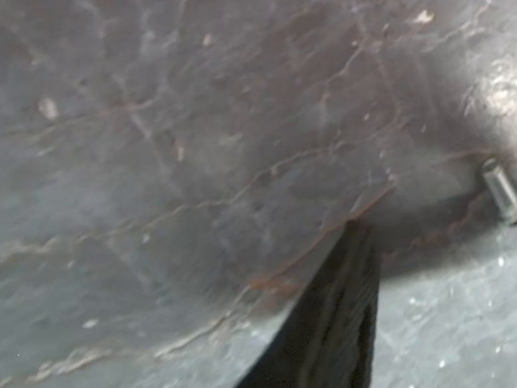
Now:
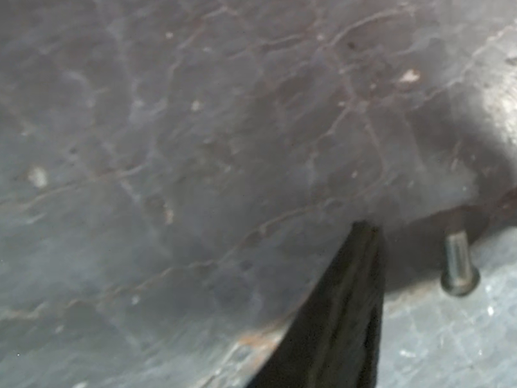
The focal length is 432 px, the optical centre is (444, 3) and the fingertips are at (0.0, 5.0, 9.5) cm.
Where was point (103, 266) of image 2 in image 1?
[114, 201]
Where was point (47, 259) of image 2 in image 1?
[58, 193]
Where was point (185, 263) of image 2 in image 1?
[196, 202]
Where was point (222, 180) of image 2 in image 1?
[233, 118]
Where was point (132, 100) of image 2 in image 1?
[143, 31]
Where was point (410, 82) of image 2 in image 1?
[424, 23]
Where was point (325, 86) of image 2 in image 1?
[338, 24]
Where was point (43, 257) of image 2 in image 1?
[54, 191]
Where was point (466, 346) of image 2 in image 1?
[476, 296]
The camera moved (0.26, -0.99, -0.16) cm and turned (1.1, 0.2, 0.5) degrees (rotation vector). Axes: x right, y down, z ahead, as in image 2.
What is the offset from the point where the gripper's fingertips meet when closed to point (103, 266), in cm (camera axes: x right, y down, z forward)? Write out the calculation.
Same point in image 1: (114, 201)
Lens distortion: small
Without the rotation = (114, 201) rotated by (-1.1, -0.2, -0.5) degrees = (110, 215)
Shift in y = 215 − 266 = -51 px
Pixels from centre = 215 − 3 = 212 px
Depth = (focal length × move down − pixels from centre × move ahead) ÷ shift = (432 × (-0.99) − 212 × (-0.16)) ÷ (-51) = (-427.68 − (-33.92)) ÷ (-51) = -393.76 ÷ (-51) = 7.7 cm
Right of the camera ≈ -6.1 cm
Down from the camera ≈ 4.4 cm
From the fingertips = (right, down, depth) − fingertips = (-6.1, 4.4, 7.7) − (0.0, 5.0, 9.5) = (-6.1, -0.6, -1.8) cm
Is that point where the fingertips would close? no
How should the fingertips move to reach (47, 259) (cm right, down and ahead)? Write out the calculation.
Same point in image 1: (58, 193)
Lens distortion: small
Without the rotation = (58, 193) rotated by (-1.1, -0.2, -0.5) degrees = (54, 207)
Shift in y = 207 − 259 = -52 px
Pixels from centre = 207 − 3 = 204 px
Depth = (focal length × move down − pixels from centre × move ahead) ÷ shift = (432 × (-0.99) − 204 × (-0.16)) ÷ (-52) = (-427.68 − (-32.64)) ÷ (-52) = -395.04 ÷ (-52) = 7.6 cm
Right of the camera ≈ -7.0 cm
Down from the camera ≈ 4.2 cm
From the fingertips = (right, down, depth) − fingertips = (-7.0, 4.2, 7.6) − (0.0, 5.0, 9.5) = (-7.0, -0.8, -1.9) cm
Is that point where the fingertips would close? no
